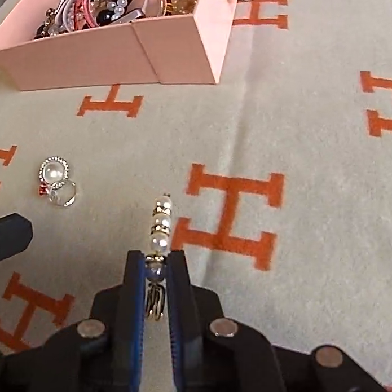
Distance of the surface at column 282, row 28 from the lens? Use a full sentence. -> The surface at column 282, row 28 lies at roughly 198mm from the camera.
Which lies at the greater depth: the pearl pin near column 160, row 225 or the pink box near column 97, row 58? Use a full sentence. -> In this photo, of the pearl pin near column 160, row 225 and the pink box near column 97, row 58, the more distant one is the pink box.
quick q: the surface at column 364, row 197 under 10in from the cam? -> yes
